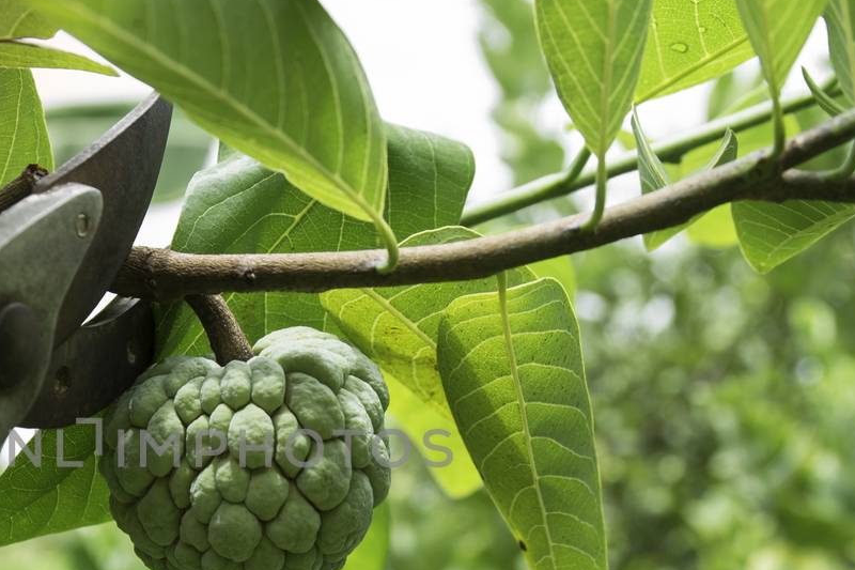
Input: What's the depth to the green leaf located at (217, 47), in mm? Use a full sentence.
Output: Along the camera's viewing axis, the green leaf located at (217, 47) is 371 mm out.
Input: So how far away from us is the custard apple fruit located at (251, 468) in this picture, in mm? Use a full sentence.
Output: The distance between the lens and the custard apple fruit located at (251, 468) is 446 mm.
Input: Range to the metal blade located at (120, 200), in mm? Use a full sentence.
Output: In camera coordinates, the metal blade located at (120, 200) has a depth of 443 mm.
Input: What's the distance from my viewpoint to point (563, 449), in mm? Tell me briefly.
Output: In camera coordinates, point (563, 449) has a depth of 463 mm.
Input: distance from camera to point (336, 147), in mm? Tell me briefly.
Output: The camera is separated from point (336, 147) by 404 mm.
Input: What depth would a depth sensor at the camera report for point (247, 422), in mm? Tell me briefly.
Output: From the lens, point (247, 422) is about 440 mm away.
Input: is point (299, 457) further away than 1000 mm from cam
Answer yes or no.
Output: no
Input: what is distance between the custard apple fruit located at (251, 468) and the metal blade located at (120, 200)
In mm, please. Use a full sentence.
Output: A straight line from the custard apple fruit located at (251, 468) to the metal blade located at (120, 200) would be 73 mm long.
